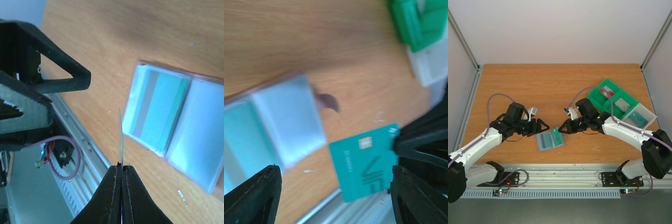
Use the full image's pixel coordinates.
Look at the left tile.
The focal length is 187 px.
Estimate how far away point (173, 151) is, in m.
0.201
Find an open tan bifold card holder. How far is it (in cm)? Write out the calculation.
Pixel: (207, 129)
Edge pixels: (189, 178), (214, 78)
Size in the image = sqrt((214 - 189)^2 + (178 - 78)^2) = 103 px
Real size ≈ 10.0 cm
Depth = focal length * real size / size in the image = 187 * 10.0 / 103 = 18.2 cm
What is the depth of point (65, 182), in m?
0.394
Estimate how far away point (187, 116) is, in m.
0.188
